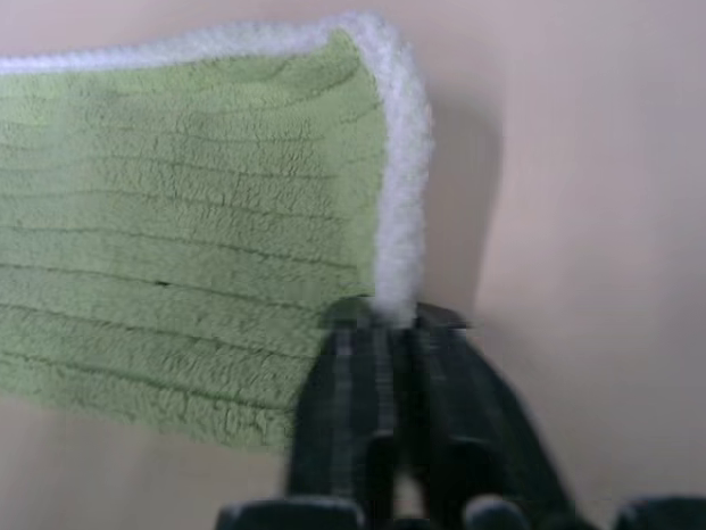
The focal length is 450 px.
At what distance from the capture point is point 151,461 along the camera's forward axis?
9.7 cm

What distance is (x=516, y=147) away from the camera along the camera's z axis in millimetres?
118

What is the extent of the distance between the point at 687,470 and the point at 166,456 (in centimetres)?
10.2

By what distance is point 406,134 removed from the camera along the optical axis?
95 millimetres

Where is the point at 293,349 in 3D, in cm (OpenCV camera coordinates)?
(-1.3, 1.8, 9.7)

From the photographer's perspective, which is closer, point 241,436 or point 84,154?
point 241,436

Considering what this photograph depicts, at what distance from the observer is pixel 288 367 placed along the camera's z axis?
0.314ft

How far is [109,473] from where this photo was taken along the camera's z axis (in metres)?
0.102

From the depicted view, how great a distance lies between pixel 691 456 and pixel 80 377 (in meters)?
0.131

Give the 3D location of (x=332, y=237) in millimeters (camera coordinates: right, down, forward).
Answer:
(-5, -7, 108)

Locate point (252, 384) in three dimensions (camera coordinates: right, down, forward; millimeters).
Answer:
(-21, 25, 95)

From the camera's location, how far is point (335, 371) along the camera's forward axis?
7.2 cm

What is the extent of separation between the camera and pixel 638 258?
0.332ft

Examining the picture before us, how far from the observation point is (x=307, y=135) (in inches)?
4.73

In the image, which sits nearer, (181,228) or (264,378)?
(264,378)

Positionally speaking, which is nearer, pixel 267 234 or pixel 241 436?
pixel 241 436

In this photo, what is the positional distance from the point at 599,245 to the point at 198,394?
0.315 feet

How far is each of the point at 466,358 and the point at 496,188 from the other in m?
0.056

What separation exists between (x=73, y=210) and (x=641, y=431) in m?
0.151

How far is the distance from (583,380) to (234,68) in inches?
4.78

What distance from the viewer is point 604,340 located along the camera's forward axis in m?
0.096
